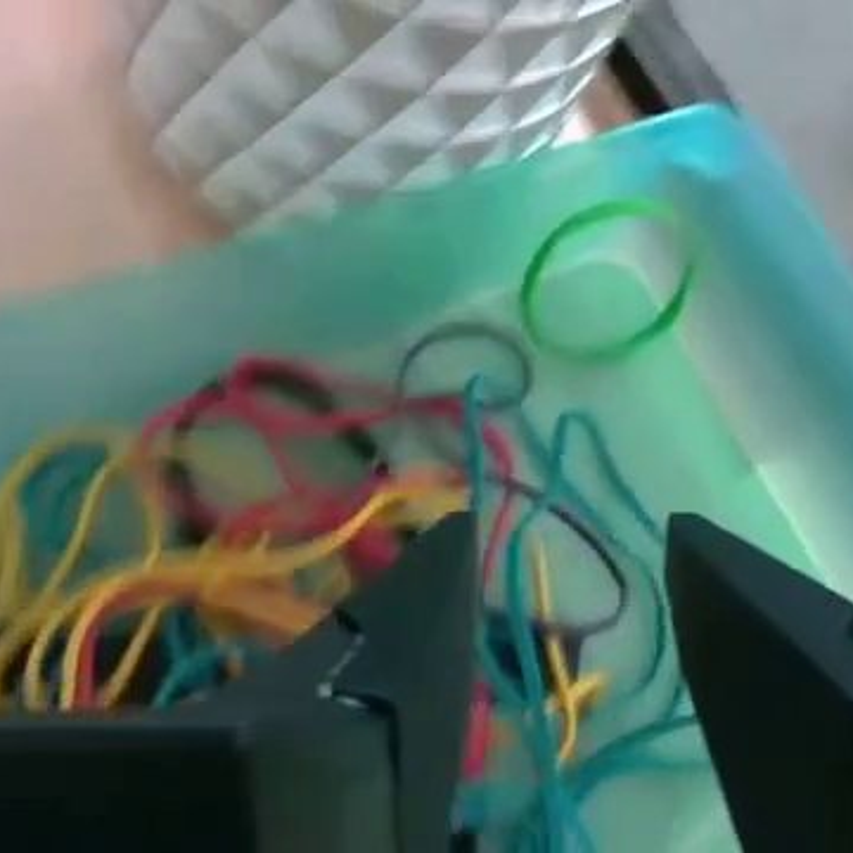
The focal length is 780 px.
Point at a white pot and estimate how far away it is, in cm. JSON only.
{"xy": [318, 103], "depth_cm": 16.4}
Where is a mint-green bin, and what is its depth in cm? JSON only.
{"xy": [775, 427], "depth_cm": 27.1}
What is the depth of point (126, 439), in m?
0.185
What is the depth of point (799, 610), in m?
0.075
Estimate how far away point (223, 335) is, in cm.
18.6
